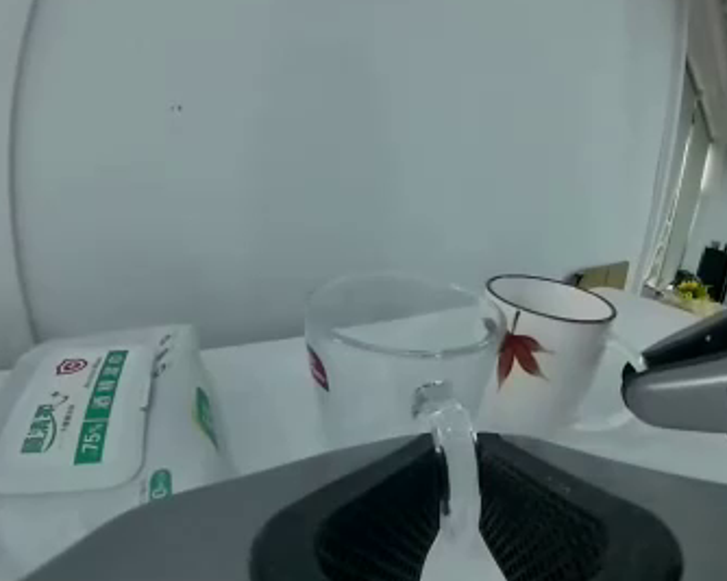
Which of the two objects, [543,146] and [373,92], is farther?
[543,146]

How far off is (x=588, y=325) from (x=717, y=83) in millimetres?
3798

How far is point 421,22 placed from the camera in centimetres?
37.7

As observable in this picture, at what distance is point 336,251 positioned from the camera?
440 mm

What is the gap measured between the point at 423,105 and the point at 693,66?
3.075m

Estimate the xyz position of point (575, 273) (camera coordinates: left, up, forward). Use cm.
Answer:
(-62.2, 5.0, 84.1)

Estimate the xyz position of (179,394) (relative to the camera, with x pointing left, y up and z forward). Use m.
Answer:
(0.085, -0.047, 0.146)

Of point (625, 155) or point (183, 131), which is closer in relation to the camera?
point (183, 131)

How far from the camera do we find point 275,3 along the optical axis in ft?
0.976

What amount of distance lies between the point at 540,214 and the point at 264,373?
2.172 ft

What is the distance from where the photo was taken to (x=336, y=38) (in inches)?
13.44

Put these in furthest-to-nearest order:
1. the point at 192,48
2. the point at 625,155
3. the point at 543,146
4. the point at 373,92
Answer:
the point at 625,155, the point at 543,146, the point at 373,92, the point at 192,48

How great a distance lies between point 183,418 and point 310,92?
0.357 m

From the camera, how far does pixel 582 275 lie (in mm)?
843

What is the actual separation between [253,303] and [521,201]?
531mm

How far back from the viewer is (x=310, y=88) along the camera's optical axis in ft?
1.157

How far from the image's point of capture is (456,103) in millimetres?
451

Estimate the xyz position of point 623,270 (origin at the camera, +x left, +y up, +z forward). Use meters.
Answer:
(-1.093, 0.080, 1.118)

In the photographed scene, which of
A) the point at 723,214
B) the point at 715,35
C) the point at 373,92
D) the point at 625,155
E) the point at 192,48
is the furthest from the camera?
the point at 723,214

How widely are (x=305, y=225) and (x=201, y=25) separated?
249 millimetres

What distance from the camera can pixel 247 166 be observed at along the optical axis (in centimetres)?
35.4

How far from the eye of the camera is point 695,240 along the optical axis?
2996mm

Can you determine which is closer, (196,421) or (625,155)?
(196,421)
